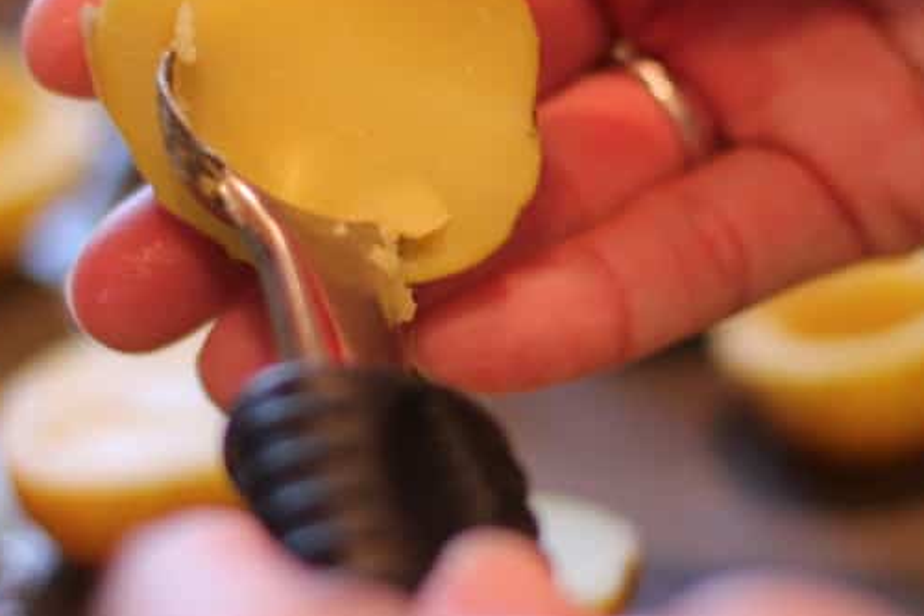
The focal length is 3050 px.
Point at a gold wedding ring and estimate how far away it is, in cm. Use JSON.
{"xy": [668, 98], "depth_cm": 36.0}
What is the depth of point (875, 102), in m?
0.359
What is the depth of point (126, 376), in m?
0.388
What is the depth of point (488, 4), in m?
0.320
